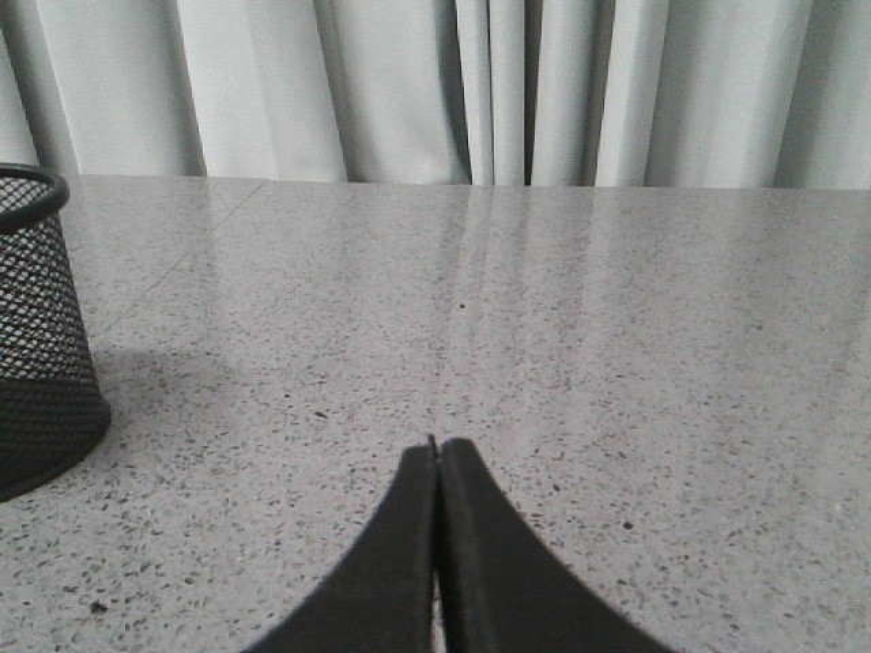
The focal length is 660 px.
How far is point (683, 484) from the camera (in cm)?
23.9
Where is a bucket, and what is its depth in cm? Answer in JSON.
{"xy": [37, 325], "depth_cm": 22.6}
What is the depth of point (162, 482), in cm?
23.8
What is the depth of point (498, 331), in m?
0.34
